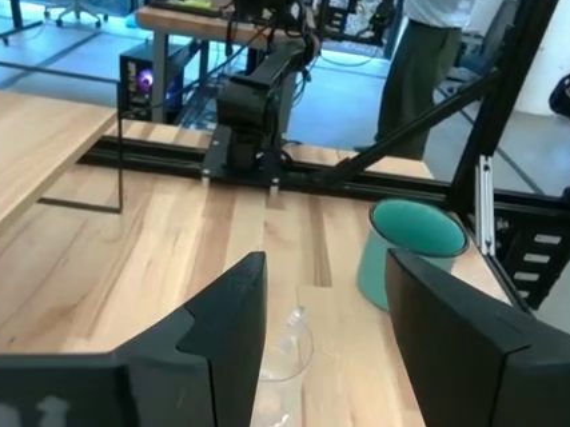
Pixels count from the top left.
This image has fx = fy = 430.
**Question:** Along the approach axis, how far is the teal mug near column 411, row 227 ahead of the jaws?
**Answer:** 38.1 centimeters

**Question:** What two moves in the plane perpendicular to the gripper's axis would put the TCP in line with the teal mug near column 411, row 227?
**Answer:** 14.2 centimeters right, then 16.0 centimeters down

